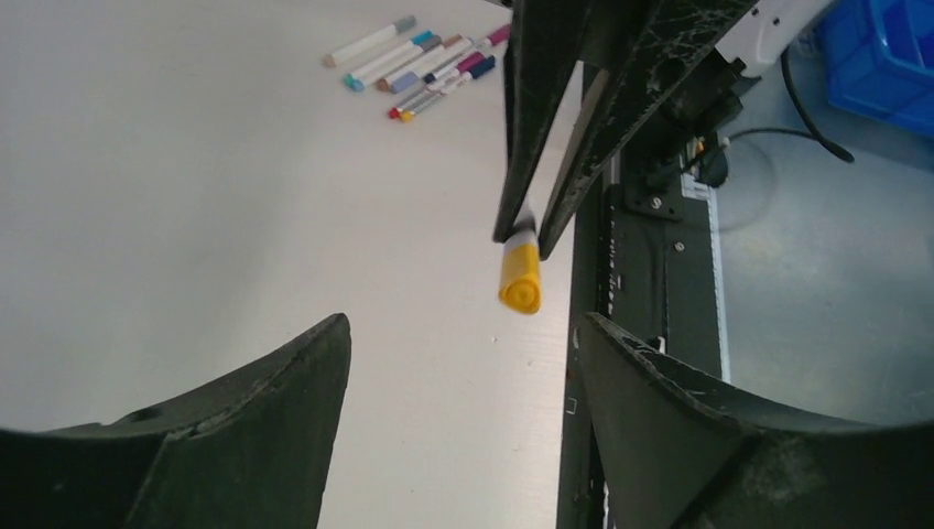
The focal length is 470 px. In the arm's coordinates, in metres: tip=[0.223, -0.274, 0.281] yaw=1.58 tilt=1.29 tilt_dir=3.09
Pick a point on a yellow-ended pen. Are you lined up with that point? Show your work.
Yellow-ended pen: pixel (520, 278)
Where the gripper would land if lowered straight down: (406, 414)
Gap right in the picture ≈ 0.011 m
Gap up in the picture ≈ 0.007 m
Picture right, in the arm's axes = (cos(yaw), sin(yaw)) = (cos(1.58), sin(1.58)) = (-0.009, 1.000)
Picture up, in the arm's axes = (-sin(yaw), cos(yaw)) = (-1.000, -0.009)
Move = gap right * picture right + gap up * picture up = 0.011 * (-0.009, 1.000) + 0.007 * (-1.000, -0.009) = (-0.007, 0.011) m
New position = tip + move = (0.223, -0.274) + (-0.007, 0.011) = (0.216, -0.263) m
Length of the move = sqrt((-0.007)^2 + 0.011^2) = 0.013 m
Lined up (within 0.02 m)? 0.013 < 0.02, so yes
